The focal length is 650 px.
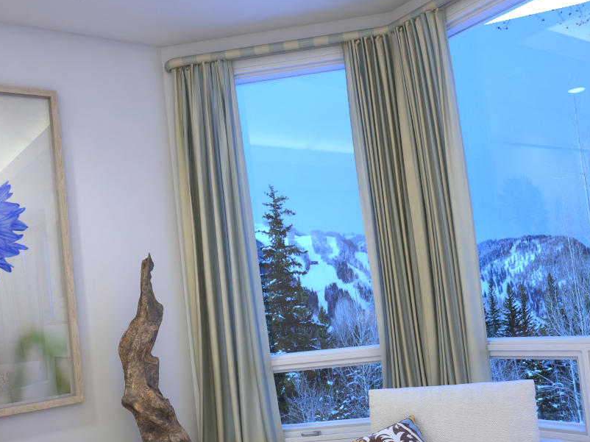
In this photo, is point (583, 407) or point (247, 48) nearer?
point (583, 407)

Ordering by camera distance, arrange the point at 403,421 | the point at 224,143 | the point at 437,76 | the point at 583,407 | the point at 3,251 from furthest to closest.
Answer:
the point at 224,143, the point at 437,76, the point at 3,251, the point at 583,407, the point at 403,421

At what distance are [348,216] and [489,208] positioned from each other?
2.39 ft

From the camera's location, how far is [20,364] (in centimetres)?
284

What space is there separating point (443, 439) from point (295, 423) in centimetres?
107

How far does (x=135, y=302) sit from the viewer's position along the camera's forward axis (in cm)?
321

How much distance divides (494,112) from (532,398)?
1.30 m

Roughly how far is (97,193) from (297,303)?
114cm

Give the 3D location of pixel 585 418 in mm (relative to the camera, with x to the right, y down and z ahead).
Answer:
(1164, 787, 2553)

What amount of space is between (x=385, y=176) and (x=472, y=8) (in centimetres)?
86

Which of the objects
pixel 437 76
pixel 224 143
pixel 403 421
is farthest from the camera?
pixel 224 143

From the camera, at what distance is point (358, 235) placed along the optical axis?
3370 millimetres

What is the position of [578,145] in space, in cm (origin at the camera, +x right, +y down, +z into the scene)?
(115, -30, 266)

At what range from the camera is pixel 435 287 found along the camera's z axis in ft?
10.2

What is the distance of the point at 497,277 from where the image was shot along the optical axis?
117 inches

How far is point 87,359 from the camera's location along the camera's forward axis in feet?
9.91

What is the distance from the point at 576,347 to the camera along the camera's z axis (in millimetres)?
2578

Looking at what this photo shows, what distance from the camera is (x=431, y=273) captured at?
123 inches

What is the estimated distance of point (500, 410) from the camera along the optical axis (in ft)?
7.68

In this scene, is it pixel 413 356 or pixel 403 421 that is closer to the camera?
pixel 403 421

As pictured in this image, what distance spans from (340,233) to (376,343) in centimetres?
60

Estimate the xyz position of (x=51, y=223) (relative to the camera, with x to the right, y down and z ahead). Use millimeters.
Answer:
(-1128, 15, 3023)

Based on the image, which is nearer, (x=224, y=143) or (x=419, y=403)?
(x=419, y=403)
